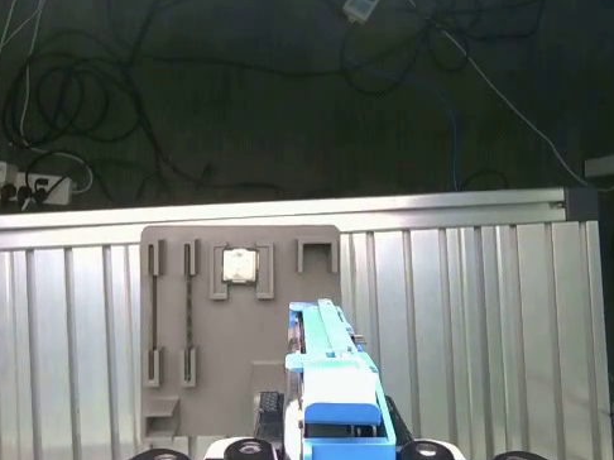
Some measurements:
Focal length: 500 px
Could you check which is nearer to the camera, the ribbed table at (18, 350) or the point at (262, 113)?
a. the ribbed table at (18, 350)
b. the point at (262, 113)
a
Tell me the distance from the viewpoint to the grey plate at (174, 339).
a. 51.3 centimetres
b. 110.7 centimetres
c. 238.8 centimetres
a
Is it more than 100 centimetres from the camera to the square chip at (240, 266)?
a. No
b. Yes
a
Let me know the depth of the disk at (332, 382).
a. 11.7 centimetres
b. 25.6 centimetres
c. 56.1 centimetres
a
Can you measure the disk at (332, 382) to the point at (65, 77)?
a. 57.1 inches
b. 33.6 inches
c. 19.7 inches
a
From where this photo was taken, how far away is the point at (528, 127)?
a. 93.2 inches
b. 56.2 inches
b
